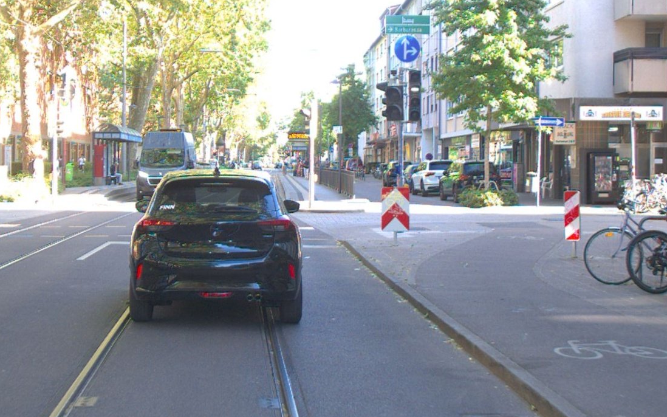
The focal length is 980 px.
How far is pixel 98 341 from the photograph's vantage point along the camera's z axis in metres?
8.38

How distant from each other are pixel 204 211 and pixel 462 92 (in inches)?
1107

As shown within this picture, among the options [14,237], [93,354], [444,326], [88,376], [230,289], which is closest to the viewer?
[88,376]

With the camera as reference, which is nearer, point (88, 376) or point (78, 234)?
point (88, 376)

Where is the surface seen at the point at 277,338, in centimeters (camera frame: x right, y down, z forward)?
(-50, 112, 891)

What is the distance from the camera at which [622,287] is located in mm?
12230

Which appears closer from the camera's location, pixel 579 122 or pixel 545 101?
pixel 545 101

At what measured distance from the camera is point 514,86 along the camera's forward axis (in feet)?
118

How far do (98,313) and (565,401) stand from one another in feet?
17.0

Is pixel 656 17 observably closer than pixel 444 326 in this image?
No

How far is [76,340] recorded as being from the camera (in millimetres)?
8488

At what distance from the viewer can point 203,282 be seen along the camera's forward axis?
892cm

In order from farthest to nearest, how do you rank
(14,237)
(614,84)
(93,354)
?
(614,84)
(14,237)
(93,354)

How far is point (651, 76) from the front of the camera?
121ft

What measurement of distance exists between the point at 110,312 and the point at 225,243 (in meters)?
1.86

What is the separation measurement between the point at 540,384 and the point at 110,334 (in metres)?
3.89

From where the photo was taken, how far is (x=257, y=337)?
8.86 m

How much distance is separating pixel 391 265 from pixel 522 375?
730 cm

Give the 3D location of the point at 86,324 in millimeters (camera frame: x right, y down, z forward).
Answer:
(-2342, 1051, 9203)

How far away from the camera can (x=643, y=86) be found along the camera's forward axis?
36.8 m

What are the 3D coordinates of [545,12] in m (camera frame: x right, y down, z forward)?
(9.17, -8.08, 43.06)

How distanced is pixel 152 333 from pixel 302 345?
1442 millimetres

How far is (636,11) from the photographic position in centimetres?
3674
